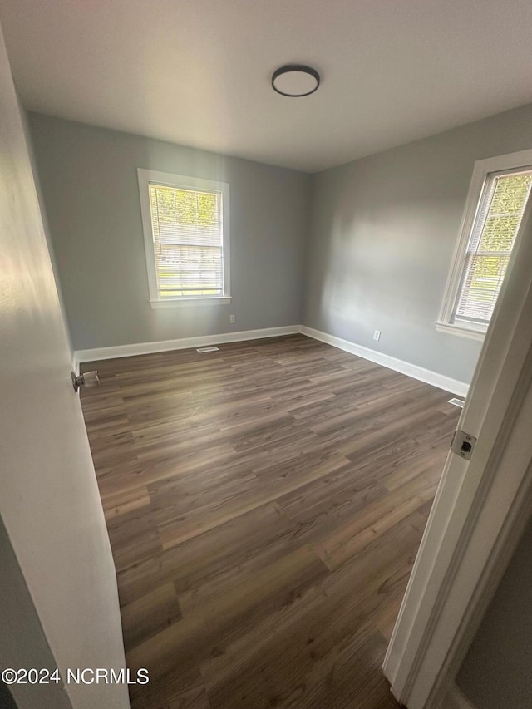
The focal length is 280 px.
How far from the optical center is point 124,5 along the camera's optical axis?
1.48 meters

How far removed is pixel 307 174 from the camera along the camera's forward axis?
14.4 ft

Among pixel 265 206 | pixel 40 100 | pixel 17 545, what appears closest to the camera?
pixel 17 545

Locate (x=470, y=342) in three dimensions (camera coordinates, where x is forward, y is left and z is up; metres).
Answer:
(2.89, -2.09, 0.12)

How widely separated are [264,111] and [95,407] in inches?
120

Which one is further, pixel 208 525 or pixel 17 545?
pixel 208 525

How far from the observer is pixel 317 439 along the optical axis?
86.1 inches

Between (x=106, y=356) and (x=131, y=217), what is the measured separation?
1.72m

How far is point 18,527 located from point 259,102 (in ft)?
10.2

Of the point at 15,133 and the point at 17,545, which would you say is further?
the point at 15,133

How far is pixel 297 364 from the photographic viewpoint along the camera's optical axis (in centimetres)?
366

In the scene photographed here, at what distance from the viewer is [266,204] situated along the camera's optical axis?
13.7 ft

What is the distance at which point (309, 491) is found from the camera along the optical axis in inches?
67.2

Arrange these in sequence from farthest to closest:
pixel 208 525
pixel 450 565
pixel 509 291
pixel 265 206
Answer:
pixel 265 206, pixel 208 525, pixel 450 565, pixel 509 291

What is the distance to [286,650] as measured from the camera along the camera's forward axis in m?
1.02

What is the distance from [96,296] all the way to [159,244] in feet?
3.25

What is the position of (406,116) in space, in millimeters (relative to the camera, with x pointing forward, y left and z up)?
(2543, -1261, 2141)

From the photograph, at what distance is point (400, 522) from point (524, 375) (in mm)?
1346

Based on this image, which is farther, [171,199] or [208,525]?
[171,199]

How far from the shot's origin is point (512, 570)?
66 cm

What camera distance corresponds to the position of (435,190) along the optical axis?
9.66 feet

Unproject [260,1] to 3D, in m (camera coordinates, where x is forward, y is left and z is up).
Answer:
(1.44, 0.03, 1.80)

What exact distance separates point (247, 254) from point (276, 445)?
10.1ft
